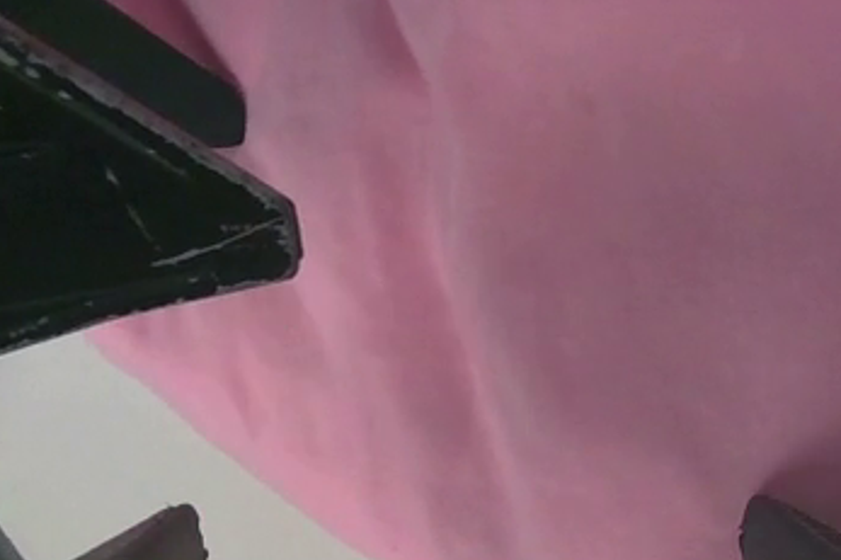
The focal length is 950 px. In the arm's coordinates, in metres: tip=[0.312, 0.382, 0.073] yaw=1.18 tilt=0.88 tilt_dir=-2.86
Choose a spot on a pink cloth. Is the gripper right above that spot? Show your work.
Pink cloth: pixel (728, 161)
Going straight down, the gripper lands at: (589, 462)
Offset right in the image ≈ 0.024 m
Offset up in the image ≈ 0.054 m
Image right, in the arm's axes = (cos(yaw), sin(yaw)) = (cos(1.18), sin(1.18)) = (0.381, 0.925)
Image up, in the arm's axes = (-sin(yaw), cos(yaw)) = (-0.925, 0.381)
Move = offset right * image right + offset up * image up = 0.024 * (0.381, 0.925) + 0.054 * (-0.925, 0.381) = (-0.041, 0.043) m
Goal = tip + move = (0.312, 0.382) + (-0.041, 0.043) = (0.271, 0.425) m
Distance to move = sqrt((-0.041)^2 + 0.043^2) = 0.059 m
Lined up (within 0.02 m)? 0.059 >= 0.02, so no
